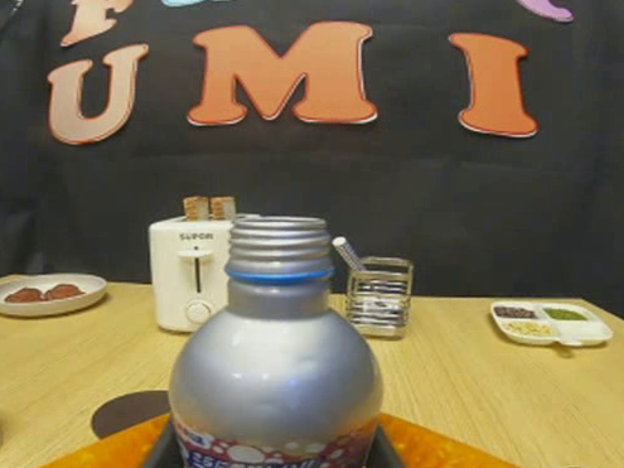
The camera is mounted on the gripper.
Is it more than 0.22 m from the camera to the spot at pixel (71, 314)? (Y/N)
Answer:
Y
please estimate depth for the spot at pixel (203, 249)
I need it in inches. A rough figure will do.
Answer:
18 in.
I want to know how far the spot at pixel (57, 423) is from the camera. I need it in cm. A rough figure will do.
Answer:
I'd say 25 cm.
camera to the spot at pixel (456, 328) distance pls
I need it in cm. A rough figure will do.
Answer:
Close to 51 cm.
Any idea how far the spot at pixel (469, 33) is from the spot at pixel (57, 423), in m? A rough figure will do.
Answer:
It comes to 0.96 m.
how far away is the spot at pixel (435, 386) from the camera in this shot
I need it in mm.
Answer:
Roughly 348 mm from the viewpoint.
